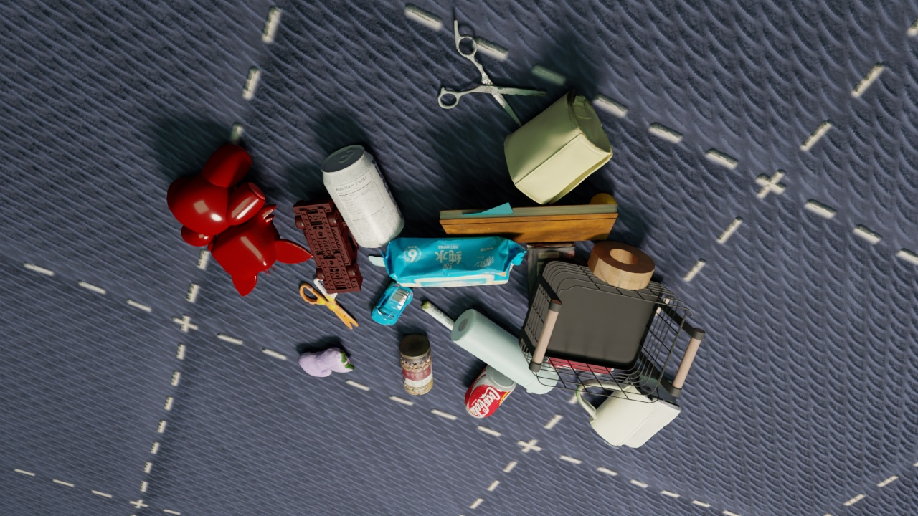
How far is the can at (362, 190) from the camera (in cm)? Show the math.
Edges: (338, 149), (386, 244)
Actual size parallel to the image plane ≈ 15.3 cm
Apparent size = √((386 − 338)² + (244 − 149)²) = 106 px
Focal length ≈ 660 px
Distance from the camera = focal length × actual size ÷ apparent size = 660 × 15.3 ÷ 106 = 95.3 cm
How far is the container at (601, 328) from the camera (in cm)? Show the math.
Edges: (526, 313), (697, 352)
Actual size parallel to the image plane ≈ 26.5 cm
Apparent size = √((697 − 526)² + (352 − 313)²) = 175 px
Distance from the camera = focal length × actual size ÷ apparent size = 660 × 26.5 ÷ 175 = 99.9 cm
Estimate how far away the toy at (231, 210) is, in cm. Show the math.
Edges: (224, 144), (298, 263)
Actual size parallel to the image plane ≈ 20.6 cm
Apparent size = √((298 − 224)² + (263 − 144)²) = 140 px
Distance from the camera = focal length × actual size ÷ apparent size = 660 × 20.6 ÷ 140 = 97.1 cm
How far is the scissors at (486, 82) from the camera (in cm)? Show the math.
Edges: (453, 20), (545, 94)
Actual size parallel to the image plane ≈ 15.2 cm
Apparent size = √((545 − 453)² + (94 − 20)²) = 118 px
Distance from the camera = focal length × actual size ÷ apparent size = 660 × 15.2 ÷ 118 = 85.0 cm
